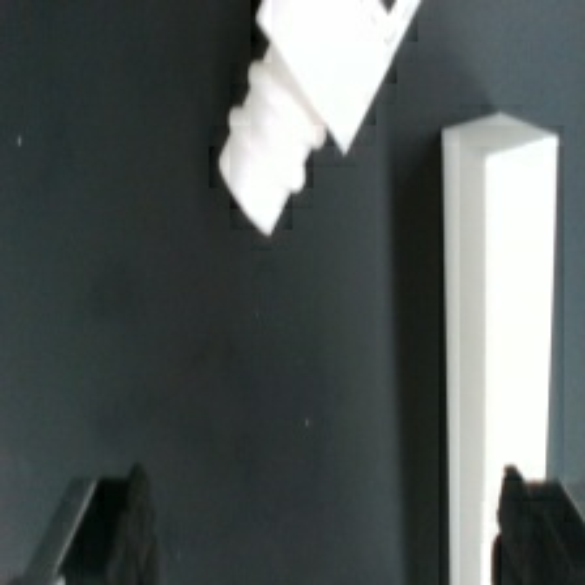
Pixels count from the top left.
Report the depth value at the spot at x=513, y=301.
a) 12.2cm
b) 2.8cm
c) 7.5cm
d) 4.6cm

a

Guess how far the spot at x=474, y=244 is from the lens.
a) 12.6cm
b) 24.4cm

a

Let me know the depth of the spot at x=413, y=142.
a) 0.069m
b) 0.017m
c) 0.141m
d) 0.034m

c

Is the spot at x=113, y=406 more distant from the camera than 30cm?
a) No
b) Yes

a

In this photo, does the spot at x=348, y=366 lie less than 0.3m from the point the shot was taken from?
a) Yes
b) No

a

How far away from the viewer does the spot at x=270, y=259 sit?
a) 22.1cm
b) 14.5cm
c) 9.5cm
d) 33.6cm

b

